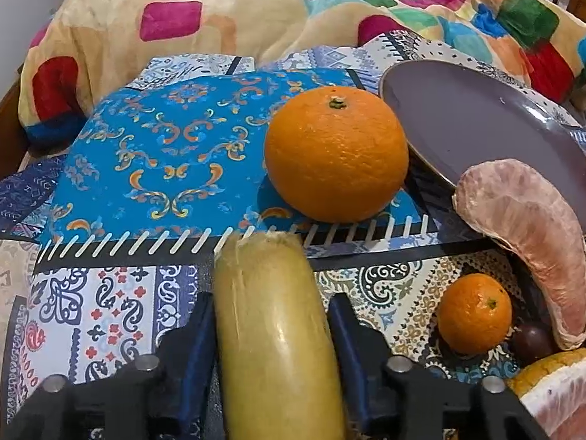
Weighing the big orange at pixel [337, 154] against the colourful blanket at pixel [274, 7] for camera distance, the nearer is the big orange.
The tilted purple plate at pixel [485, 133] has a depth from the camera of 19.9 cm.
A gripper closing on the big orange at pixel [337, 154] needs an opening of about 6.2 cm.
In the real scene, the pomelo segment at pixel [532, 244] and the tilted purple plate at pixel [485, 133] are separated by 12.6 cm, point to point.
